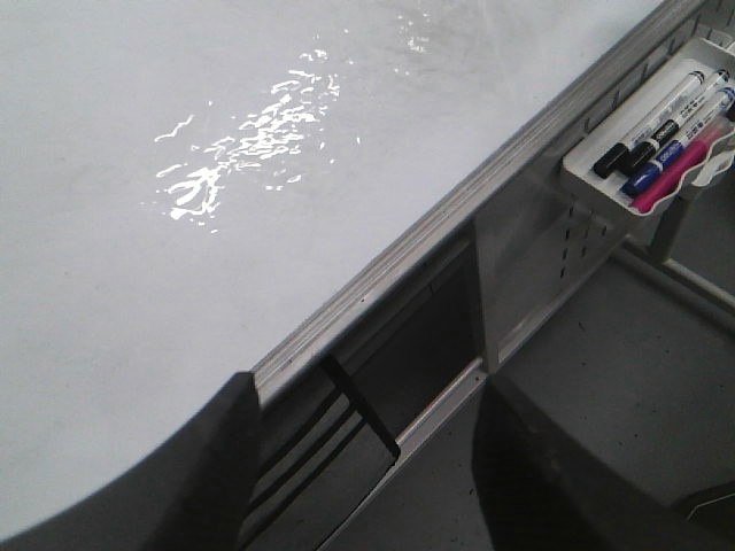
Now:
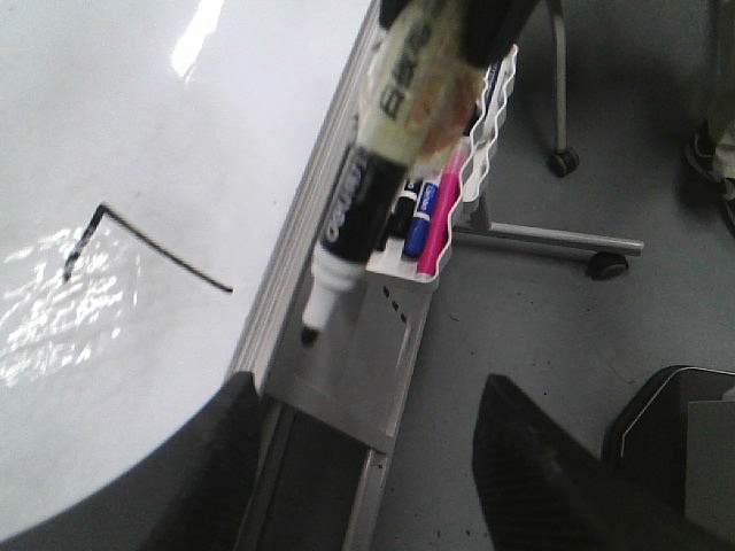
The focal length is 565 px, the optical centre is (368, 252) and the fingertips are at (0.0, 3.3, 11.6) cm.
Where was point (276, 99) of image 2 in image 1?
out of view
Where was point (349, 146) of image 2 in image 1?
[659, 44]
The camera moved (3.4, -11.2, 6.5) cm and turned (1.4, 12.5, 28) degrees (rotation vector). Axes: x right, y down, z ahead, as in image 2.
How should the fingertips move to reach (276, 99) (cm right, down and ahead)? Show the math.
In image 1: out of view, so can't triangulate
Depth by eye ≈ 30.1 cm
Right of the camera = (x - centre x) · depth / focal length = (276 - 368) · 30.1 / 565 = -4.9 cm
Down from the camera = (y - centre y) · depth / focal length = (99 - 252) · 30.1 / 565 = -8.2 cm
Offset = (right, down, depth) - fingertips = (-4.9, -8.2, 30.1) - (0.0, 3.3, 11.6) = (-4.9, -11.5, 18.5) cm
Between the fingers? no
